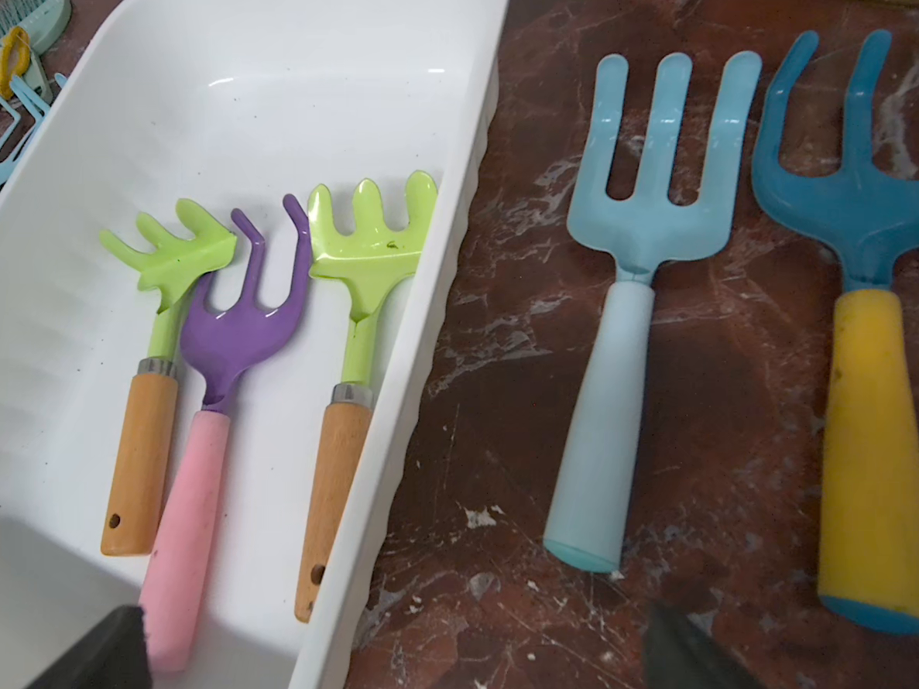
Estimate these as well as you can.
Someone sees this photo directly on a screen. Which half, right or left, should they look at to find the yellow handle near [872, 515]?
right
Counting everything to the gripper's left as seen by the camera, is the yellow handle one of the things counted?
no
